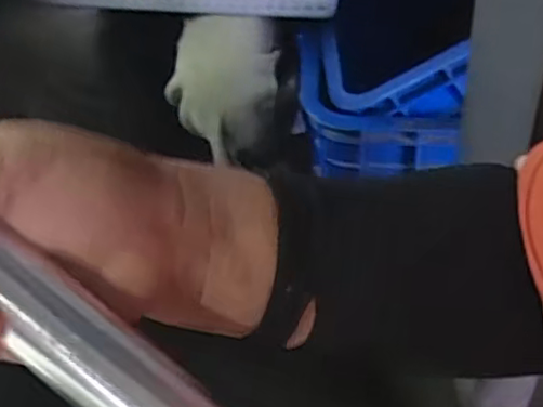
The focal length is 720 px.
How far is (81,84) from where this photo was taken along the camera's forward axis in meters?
0.81

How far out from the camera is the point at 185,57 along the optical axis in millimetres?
712

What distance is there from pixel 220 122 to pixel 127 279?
47.3 centimetres

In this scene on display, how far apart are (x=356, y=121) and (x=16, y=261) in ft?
1.54

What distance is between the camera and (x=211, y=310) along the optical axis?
11.12 inches

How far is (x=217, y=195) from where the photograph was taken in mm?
275

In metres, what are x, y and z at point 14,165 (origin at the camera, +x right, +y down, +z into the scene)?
(-0.081, -0.012, 0.229)

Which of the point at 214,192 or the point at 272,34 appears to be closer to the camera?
the point at 214,192

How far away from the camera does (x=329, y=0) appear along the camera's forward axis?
700mm

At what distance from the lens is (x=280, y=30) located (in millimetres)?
739

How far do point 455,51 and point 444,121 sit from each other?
0.276 ft

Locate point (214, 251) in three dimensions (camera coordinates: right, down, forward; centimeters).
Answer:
(-2.1, 1.8, 27.7)

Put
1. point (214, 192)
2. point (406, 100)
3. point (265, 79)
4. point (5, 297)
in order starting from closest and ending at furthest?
point (5, 297), point (214, 192), point (406, 100), point (265, 79)

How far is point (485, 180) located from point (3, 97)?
0.55m

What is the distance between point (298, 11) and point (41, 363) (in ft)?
1.78

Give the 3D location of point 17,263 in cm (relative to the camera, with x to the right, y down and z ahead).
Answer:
(-8.2, 1.9, 24.0)

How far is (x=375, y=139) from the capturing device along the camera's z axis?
0.68 m

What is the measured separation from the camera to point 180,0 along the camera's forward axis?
0.72 meters

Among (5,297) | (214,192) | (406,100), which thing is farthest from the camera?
(406,100)

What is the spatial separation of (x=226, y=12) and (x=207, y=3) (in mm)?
22

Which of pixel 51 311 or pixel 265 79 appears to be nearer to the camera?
pixel 51 311

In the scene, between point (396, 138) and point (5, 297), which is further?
point (396, 138)

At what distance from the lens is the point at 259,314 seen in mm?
291
